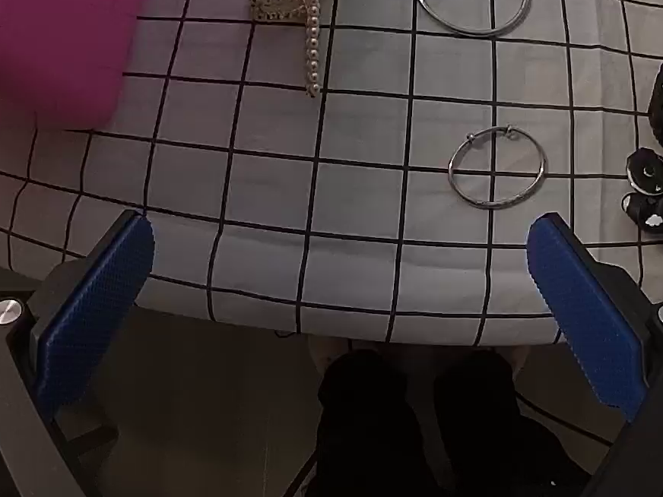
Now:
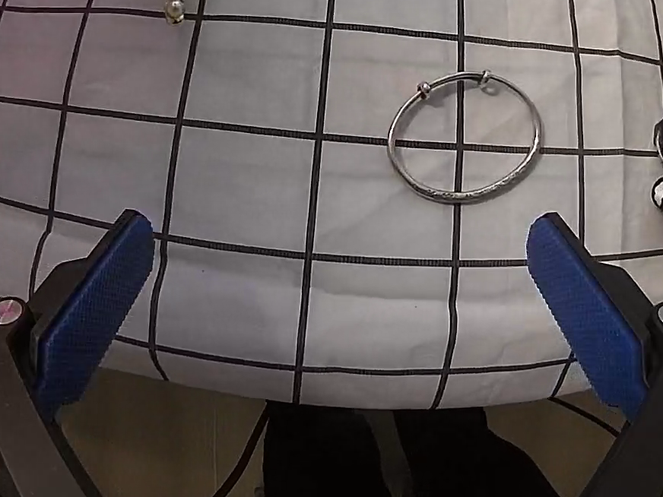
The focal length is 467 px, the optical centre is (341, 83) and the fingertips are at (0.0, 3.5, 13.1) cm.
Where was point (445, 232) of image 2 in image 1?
[484, 227]
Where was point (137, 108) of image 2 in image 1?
[287, 151]
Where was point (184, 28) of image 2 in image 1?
[317, 99]
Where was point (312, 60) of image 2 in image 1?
[401, 120]
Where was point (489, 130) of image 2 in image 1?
[512, 163]
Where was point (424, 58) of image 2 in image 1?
[471, 117]
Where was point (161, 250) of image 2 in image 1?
[305, 241]
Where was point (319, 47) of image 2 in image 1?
[405, 112]
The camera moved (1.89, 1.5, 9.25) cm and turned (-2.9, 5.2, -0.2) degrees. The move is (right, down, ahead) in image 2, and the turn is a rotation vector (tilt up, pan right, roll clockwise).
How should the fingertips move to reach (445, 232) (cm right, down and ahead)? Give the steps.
Same point in image 1: (484, 227)
Lens distortion: too large to triangulate
Depth by eye ≈ 14.2 cm
Right of the camera ≈ 3.4 cm
Down from the camera ≈ 4.8 cm
Offset = (right, down, depth) − fingertips = (3.4, 4.8, 14.2) − (0.0, 3.5, 13.1) = (3.4, 1.3, 1.1) cm
If I closed now, would that point be between the fingertips? maybe
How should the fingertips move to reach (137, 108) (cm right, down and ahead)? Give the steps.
Same point in image 1: (287, 151)
Lens distortion: too large to triangulate
Depth by eye ≈ 15.0 cm
Right of the camera ≈ -7.0 cm
Down from the camera ≈ 0.9 cm
Offset = (right, down, depth) − fingertips = (-7.0, 0.9, 15.0) − (0.0, 3.5, 13.1) = (-7.0, -2.6, 1.9) cm
If I closed now, would that point be between the fingertips? no
